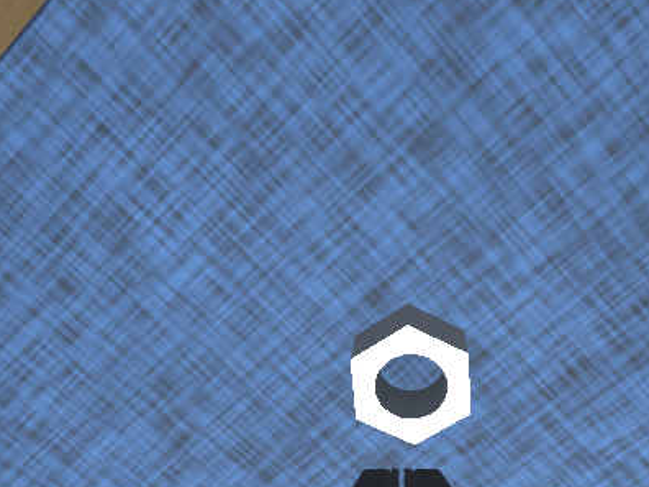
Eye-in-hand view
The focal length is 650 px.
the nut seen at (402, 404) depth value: 8.8 in
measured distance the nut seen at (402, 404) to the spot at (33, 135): 6.0 in
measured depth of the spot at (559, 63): 7.8 in
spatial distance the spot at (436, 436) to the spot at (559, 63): 5.4 in
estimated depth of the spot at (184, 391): 9.6 in
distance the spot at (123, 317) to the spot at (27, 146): 2.5 in
